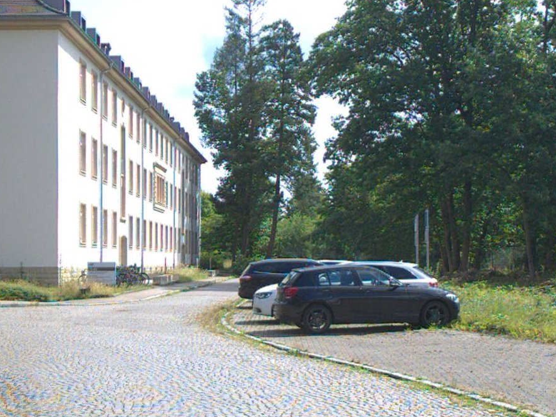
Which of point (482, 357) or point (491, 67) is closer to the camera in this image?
point (482, 357)

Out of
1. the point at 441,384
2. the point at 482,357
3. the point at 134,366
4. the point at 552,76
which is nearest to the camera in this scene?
the point at 441,384

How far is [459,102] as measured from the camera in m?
71.4

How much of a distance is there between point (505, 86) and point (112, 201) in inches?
936

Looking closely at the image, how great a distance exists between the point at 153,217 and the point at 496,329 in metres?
57.0

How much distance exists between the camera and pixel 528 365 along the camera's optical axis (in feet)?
50.2

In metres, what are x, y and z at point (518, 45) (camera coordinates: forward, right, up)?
(58.15, 13.64, 8.79)

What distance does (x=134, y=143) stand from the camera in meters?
68.8

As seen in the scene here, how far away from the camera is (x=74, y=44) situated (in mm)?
50298

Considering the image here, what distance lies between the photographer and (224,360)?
15.5m

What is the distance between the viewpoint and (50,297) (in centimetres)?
3863

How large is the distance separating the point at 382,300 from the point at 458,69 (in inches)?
1939

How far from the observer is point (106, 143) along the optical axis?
192 ft

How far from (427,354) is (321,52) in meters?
56.5

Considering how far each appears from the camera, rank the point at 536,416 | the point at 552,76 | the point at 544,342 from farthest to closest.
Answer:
the point at 552,76, the point at 544,342, the point at 536,416

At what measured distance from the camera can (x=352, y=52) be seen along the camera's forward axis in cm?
7401

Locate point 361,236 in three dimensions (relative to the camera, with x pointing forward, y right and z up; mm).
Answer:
(70998, 5857, -1854)

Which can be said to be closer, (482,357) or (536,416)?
(536,416)

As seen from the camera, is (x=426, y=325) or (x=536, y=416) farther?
(x=426, y=325)

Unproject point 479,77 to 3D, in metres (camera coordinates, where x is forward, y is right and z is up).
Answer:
(57.85, 11.38, 7.02)

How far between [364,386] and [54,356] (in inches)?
235

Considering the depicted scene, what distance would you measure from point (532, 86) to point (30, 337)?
46228 mm

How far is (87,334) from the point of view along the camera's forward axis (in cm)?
2091
